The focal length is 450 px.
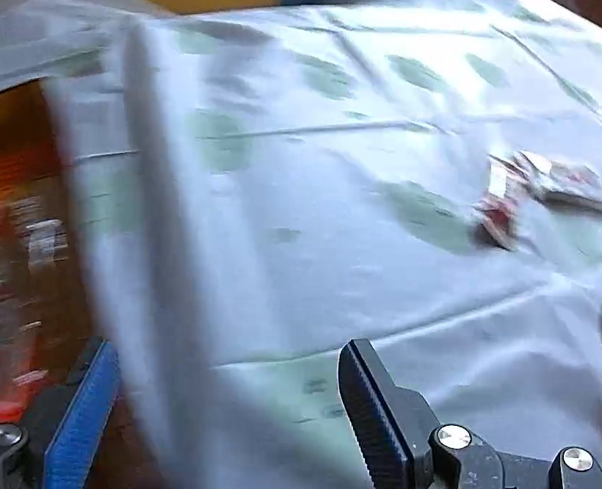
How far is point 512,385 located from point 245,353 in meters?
0.13

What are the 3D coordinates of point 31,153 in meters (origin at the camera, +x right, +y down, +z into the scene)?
(-0.173, -0.059, 0.252)

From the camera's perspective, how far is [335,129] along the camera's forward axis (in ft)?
1.05

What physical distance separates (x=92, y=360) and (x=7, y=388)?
0.334ft

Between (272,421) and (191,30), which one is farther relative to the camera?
(191,30)

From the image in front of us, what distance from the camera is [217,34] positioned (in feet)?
1.30

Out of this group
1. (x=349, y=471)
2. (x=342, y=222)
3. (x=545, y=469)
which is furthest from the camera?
(x=342, y=222)

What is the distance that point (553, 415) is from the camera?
0.19m

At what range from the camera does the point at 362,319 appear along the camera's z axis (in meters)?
0.22

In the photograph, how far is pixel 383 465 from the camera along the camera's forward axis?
8.1 cm

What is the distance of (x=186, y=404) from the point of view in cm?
18.1

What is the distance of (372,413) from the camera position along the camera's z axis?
0.293 ft

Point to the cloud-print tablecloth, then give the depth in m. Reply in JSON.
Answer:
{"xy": [341, 155], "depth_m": 0.301}

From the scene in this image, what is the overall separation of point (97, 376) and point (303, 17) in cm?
44.8

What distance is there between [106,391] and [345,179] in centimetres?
21.5

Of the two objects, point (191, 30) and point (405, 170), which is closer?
point (405, 170)

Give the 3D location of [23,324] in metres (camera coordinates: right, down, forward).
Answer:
(-0.123, 0.038, 0.173)

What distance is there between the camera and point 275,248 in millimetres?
241
